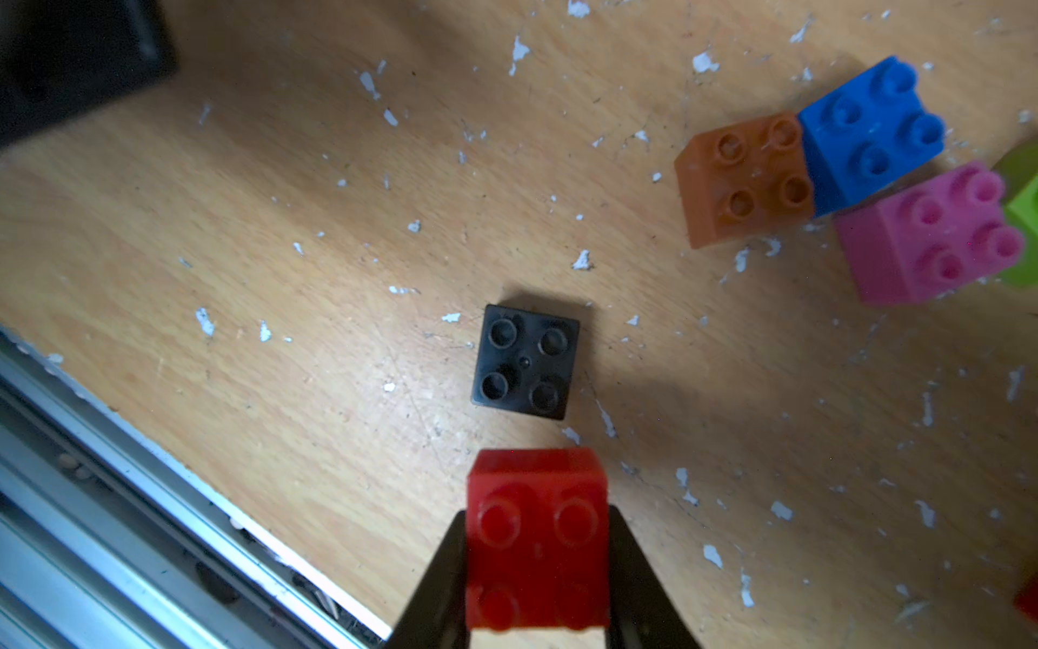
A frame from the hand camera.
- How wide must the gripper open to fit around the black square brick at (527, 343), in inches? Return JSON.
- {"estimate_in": 1.2}
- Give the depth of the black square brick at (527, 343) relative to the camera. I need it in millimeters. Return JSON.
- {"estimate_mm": 118}
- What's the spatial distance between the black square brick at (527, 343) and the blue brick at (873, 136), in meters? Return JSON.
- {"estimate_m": 0.122}
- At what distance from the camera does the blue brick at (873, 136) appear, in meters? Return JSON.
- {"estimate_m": 0.111}
